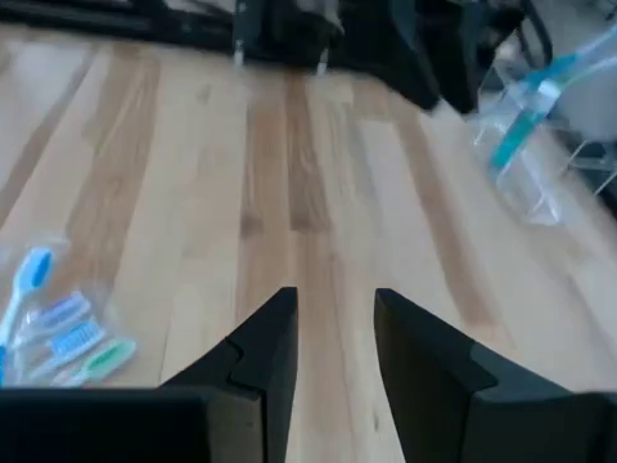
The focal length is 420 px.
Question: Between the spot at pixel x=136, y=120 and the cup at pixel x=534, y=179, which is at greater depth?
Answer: cup at pixel x=534, y=179

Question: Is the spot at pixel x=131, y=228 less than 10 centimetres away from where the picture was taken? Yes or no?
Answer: No.

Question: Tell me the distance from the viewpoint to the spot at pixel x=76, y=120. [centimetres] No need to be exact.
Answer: 40

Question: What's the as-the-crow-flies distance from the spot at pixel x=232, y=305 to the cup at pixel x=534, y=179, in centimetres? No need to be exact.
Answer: 38

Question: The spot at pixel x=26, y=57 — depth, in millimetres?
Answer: 450

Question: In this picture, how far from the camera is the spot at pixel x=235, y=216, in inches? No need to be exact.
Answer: 14

